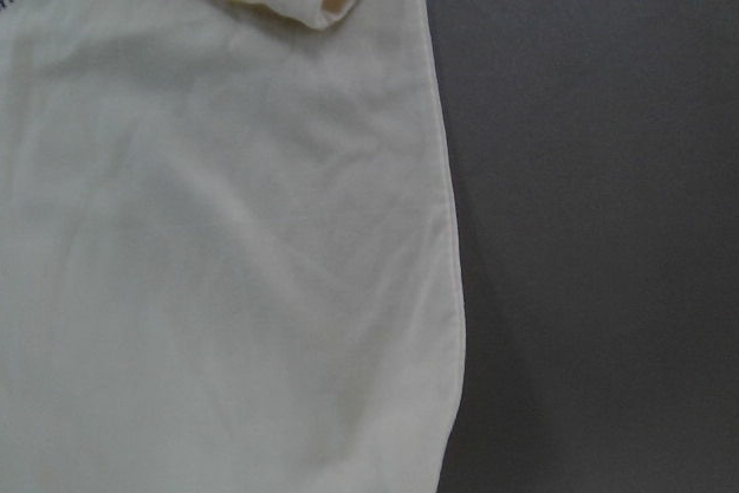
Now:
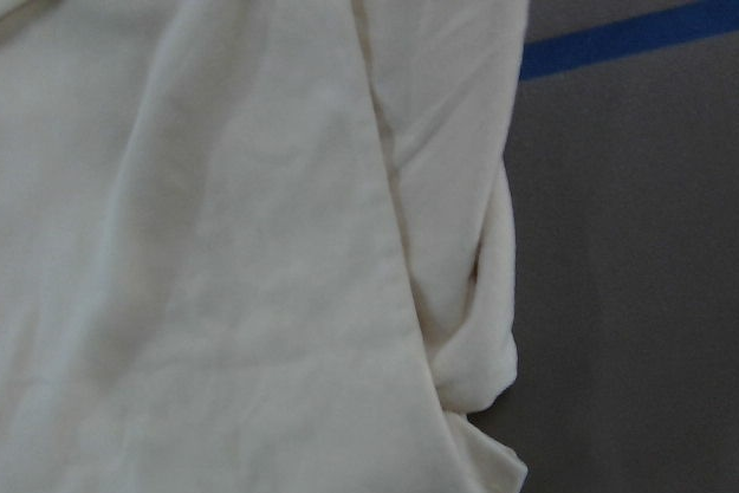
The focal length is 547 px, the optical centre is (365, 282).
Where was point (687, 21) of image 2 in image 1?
out of view
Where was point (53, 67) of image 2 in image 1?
out of view
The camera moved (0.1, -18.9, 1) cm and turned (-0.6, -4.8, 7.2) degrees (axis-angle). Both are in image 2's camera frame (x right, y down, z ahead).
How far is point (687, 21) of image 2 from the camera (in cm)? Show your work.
In image 1: out of view, so can't triangulate
Estimated depth ≈ 14.9 cm
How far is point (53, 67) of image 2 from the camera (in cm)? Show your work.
In image 1: out of view, so can't triangulate
Estimated depth ≈ 18.6 cm
